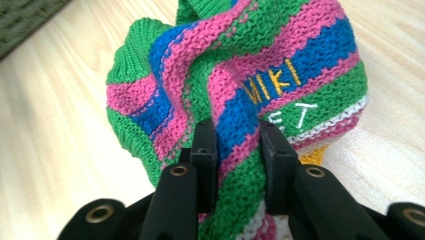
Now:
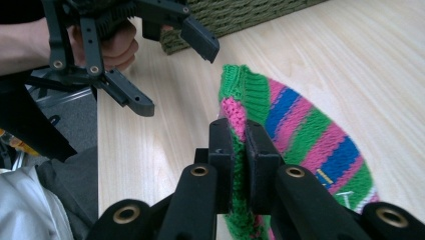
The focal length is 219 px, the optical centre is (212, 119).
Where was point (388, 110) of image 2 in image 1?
hidden
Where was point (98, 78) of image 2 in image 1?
moved
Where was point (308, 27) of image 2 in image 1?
out of view
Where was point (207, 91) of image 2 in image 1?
[17, 118]
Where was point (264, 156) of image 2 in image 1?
on the gripper
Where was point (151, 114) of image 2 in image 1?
out of view
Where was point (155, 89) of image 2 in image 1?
out of view
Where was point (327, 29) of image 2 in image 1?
out of view
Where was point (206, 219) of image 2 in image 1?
on the gripper
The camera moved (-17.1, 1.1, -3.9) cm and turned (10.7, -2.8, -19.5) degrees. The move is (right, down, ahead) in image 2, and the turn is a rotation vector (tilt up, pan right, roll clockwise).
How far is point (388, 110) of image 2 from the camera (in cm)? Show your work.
Match in image 1: hidden, so can't triangulate
Estimated depth: about 20.9 cm
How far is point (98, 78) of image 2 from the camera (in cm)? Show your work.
Match in image 1: it moved, so can't triangulate
Estimated depth: about 15.6 cm
